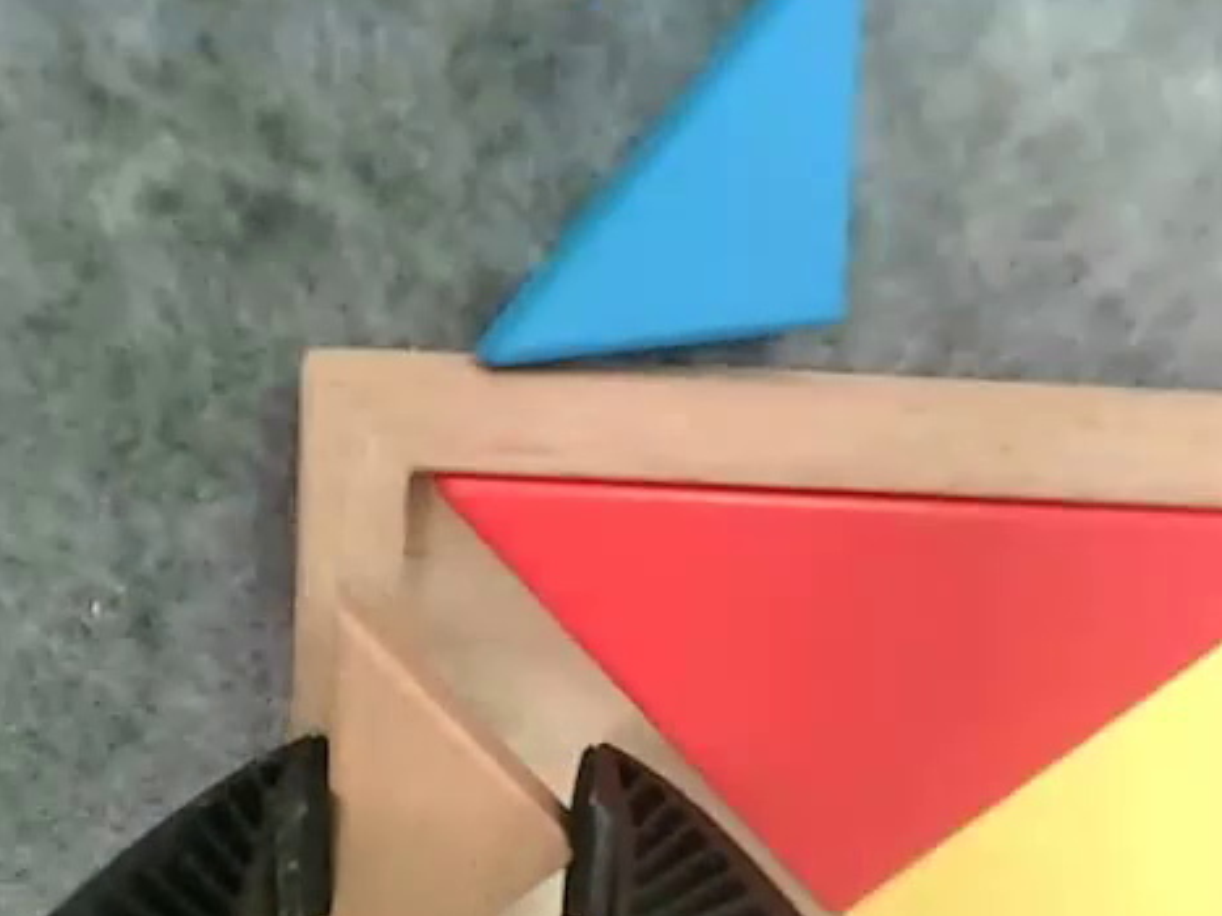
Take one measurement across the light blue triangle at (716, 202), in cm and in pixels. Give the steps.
Real span ≈ 2.4 cm
Opposite edges: (644, 142), (843, 308)
Span in the image = √((843 − 644)² + (308 − 142)²) = 259 px
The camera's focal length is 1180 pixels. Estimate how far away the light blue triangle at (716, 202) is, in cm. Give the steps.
Distance = focal length × real span ÷ span in the image = 1180 × 2.4 ÷ 259 = 10.9 cm
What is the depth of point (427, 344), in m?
0.116
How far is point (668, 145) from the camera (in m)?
0.103
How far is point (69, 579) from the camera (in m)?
0.123
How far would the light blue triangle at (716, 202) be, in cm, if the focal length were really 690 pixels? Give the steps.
Distance = focal length × real span ÷ span in the image = 690 × 2.4 ÷ 259 = 6.4 cm
